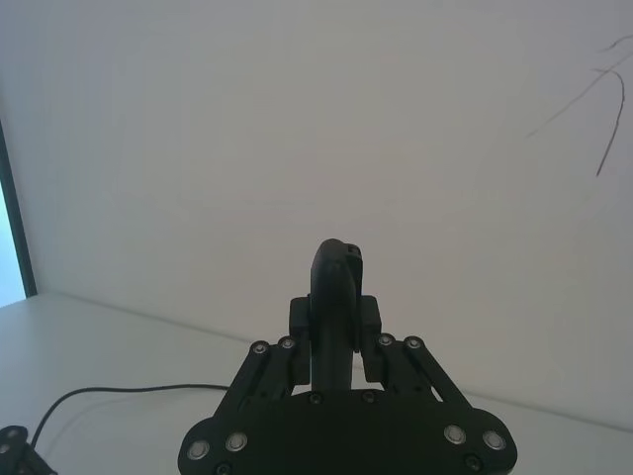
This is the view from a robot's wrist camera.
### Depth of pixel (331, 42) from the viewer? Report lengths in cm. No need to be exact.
Looks like 48 centimeters.

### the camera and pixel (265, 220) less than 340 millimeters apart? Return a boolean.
false

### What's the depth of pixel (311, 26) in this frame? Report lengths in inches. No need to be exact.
That's 19 inches.

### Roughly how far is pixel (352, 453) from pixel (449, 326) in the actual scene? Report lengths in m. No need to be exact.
I get 0.47 meters.

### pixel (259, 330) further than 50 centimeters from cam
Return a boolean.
true

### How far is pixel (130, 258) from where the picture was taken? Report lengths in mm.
Roughly 719 millimeters.

